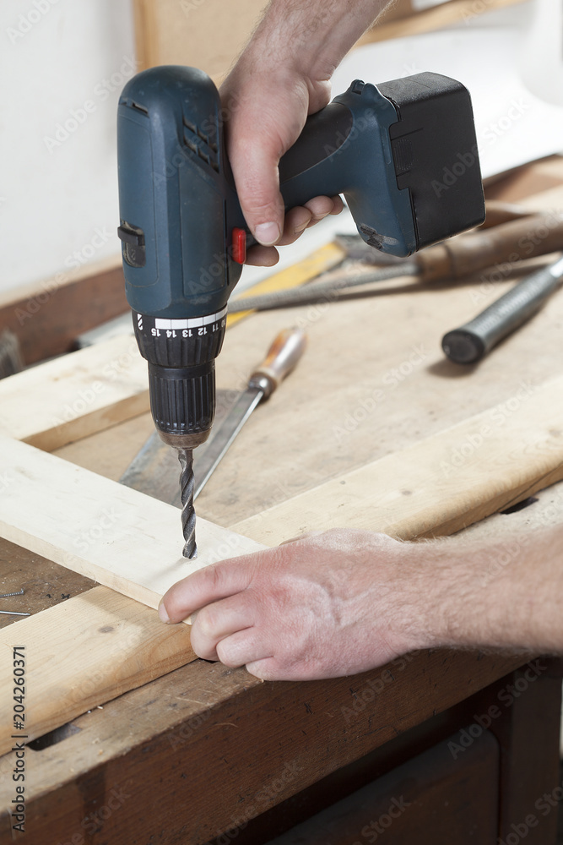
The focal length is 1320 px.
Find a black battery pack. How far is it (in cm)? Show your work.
Position in the image: (436, 154)
Edges: (421, 74), (450, 235)
Span in pixels = sqrt((450 - 421)^2 + (235 - 74)^2) = 164 px
Physical span ≈ 10.4 cm
Distance from the camera = focal length * physical span / span in pixels = 1320 * 10.4 / 164 = 83.7 cm
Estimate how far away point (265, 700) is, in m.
0.72
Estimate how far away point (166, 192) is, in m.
0.72
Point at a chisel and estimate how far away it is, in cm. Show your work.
Position in the image: (249, 400)
Edges: (193, 497), (300, 329)
Span in pixels = sqrt((300 - 193)^2 + (497 - 329)^2) = 199 px
Physical span ≈ 15.2 cm
Distance from the camera = focal length * physical span / span in pixels = 1320 * 15.2 / 199 = 100.8 cm
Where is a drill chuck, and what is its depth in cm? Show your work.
Position in the image: (181, 373)
Edges: (179, 319), (186, 448)
Span in pixels = sqrt((186 - 179)^2 + (448 - 319)^2) = 129 px
Physical span ≈ 7.4 cm
Distance from the camera = focal length * physical span / span in pixels = 1320 * 7.4 / 129 = 75.7 cm
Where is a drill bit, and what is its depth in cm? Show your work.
Position in the image: (187, 502)
Edges: (185, 449), (190, 558)
Span in pixels = sqrt((190 - 185)^2 + (558 - 449)^2) = 109 px
Physical span ≈ 6.5 cm
Distance from the camera = focal length * physical span / span in pixels = 1320 * 6.5 / 109 = 78.7 cm
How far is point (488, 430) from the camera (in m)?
0.93
